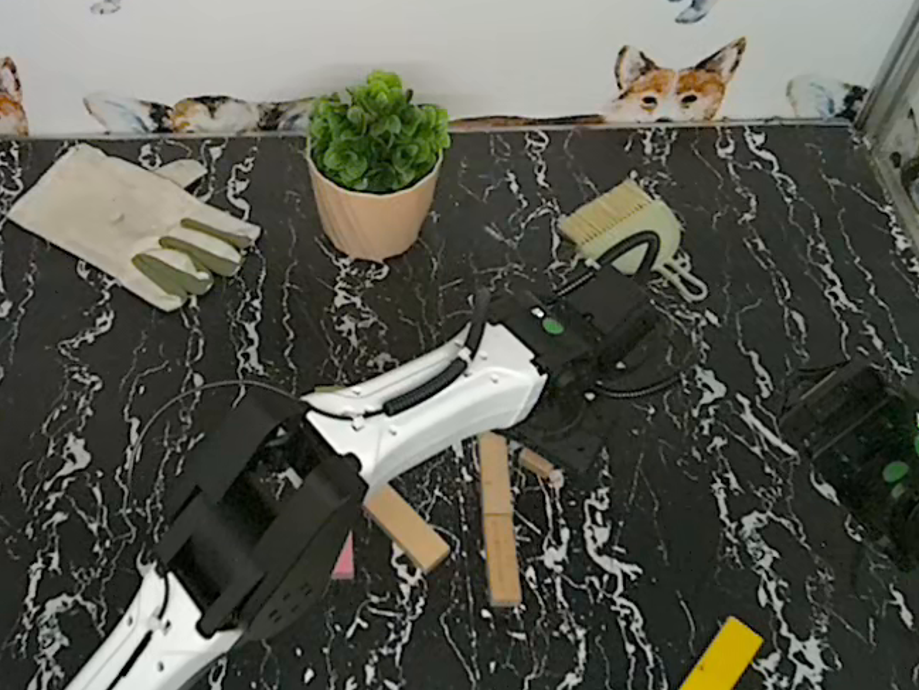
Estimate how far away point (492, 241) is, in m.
1.147
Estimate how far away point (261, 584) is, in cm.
59.6
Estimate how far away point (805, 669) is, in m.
0.853
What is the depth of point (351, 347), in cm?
105.9
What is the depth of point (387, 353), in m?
1.044
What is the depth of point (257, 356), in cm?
104.3
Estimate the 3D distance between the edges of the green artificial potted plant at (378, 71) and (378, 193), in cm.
12.0
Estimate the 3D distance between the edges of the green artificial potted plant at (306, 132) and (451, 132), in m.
0.143
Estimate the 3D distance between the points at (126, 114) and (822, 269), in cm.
79.2
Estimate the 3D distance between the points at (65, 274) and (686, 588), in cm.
67.5
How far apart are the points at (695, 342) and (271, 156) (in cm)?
50.8
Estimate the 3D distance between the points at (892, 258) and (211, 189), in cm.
73.9
